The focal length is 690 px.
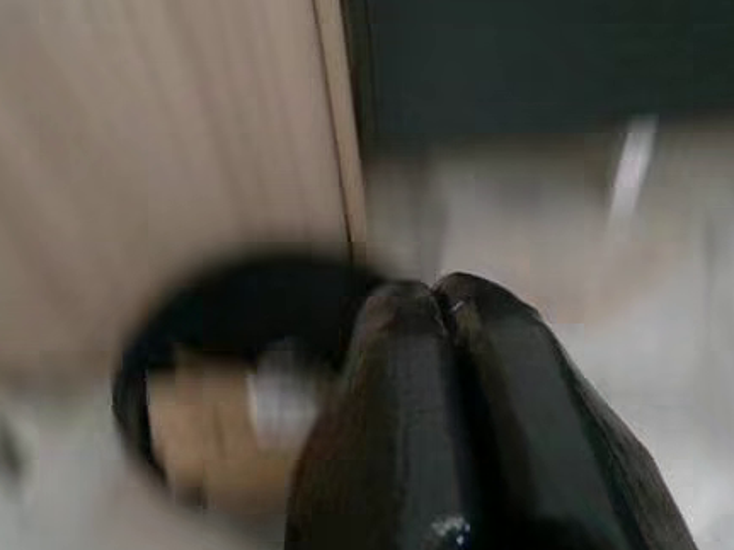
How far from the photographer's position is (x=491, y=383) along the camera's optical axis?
6.7 centimetres

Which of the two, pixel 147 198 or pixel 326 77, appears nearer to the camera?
pixel 326 77

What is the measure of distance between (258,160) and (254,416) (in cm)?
26.2

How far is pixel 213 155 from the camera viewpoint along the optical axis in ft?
2.15

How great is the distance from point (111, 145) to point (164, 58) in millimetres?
111

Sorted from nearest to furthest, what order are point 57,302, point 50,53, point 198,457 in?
point 50,53 → point 198,457 → point 57,302

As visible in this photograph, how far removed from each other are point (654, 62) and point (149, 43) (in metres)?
0.59

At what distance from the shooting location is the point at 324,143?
2.156 feet

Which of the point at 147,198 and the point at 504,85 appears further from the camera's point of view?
the point at 504,85

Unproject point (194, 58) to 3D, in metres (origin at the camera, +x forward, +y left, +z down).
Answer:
(0.569, 0.139, -0.174)

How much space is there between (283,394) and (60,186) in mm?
309

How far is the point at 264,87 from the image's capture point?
1.962ft

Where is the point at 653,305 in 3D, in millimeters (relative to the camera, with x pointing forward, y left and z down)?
(914, -377, 41)

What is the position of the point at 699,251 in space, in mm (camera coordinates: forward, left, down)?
(953, -455, -32)

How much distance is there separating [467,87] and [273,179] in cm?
29.0

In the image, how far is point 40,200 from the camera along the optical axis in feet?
2.23

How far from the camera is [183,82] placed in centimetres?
58.5

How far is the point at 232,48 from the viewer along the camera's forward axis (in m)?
0.56

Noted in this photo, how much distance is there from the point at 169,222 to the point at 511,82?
1.418 feet

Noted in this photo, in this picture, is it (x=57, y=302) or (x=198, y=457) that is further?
(x=57, y=302)

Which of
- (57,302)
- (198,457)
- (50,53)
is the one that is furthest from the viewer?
(57,302)

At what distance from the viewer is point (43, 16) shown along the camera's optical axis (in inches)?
20.74

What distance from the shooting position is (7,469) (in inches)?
34.89
